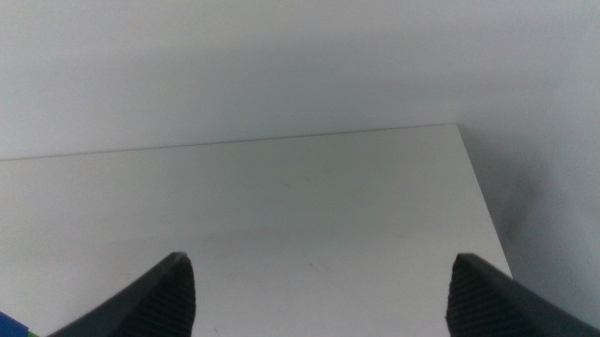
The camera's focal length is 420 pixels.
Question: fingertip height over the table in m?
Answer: ~0.360 meters

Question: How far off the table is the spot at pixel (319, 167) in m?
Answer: ~0.000 meters

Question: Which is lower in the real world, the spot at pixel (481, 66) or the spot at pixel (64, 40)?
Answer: The spot at pixel (481, 66)

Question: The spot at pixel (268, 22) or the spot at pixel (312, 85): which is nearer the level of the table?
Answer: The spot at pixel (312, 85)

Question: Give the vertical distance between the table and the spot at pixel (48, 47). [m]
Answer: ~0.186 meters

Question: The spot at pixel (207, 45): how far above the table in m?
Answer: ~0.168 meters

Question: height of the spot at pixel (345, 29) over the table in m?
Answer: ~0.172 meters

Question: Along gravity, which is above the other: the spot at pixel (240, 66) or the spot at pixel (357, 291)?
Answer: The spot at pixel (240, 66)

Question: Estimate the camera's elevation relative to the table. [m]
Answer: ~0.472 meters

